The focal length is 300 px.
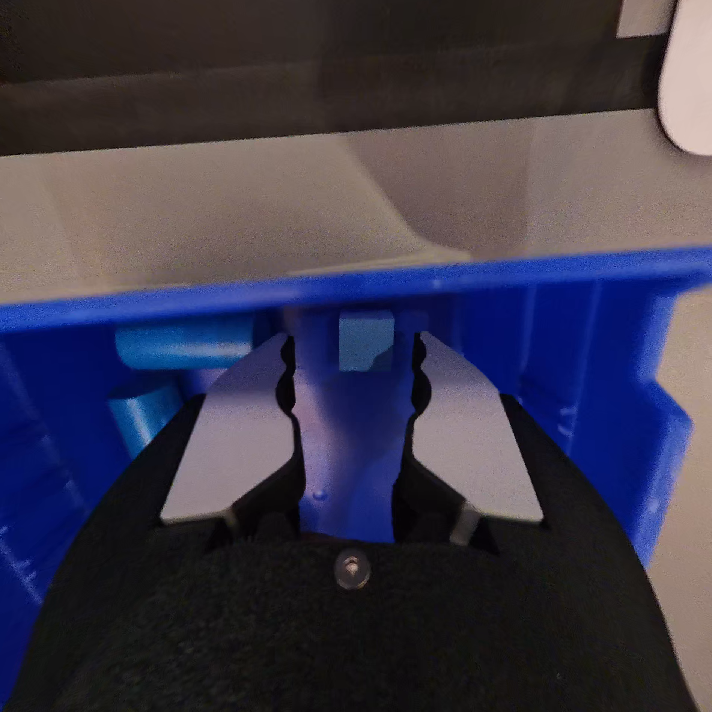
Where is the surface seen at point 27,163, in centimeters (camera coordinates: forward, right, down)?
(13.7, -14.8, -8.6)

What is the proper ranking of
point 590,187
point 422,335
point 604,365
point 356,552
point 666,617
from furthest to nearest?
point 666,617, point 590,187, point 422,335, point 604,365, point 356,552

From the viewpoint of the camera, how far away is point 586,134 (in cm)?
13.5

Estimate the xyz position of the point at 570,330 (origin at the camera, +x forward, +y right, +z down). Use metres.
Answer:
(0.090, 0.064, -0.007)

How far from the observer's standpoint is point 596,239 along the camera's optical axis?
149mm

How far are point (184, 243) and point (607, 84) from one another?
20.1 cm

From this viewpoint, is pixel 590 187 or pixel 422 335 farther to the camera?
pixel 590 187

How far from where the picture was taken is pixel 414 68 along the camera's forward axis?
0.417 feet

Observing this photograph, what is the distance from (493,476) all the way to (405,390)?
106 millimetres

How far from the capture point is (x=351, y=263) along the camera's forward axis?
0.502 ft

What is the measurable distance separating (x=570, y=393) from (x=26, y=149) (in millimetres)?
240

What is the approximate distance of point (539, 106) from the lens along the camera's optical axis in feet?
0.431

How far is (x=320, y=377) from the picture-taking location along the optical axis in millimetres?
170

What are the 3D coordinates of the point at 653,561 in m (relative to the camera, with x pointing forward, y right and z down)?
(0.224, 0.222, 0.154)

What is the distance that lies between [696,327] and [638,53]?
0.134 meters

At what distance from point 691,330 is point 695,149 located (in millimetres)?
90

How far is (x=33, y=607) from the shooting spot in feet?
0.382

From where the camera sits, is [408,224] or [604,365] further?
[408,224]

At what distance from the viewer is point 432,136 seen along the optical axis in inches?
5.33

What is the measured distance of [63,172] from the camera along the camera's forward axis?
13.9 cm

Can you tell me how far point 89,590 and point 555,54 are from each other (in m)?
0.220

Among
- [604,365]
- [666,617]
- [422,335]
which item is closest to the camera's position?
[604,365]

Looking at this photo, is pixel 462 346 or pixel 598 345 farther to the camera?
pixel 462 346
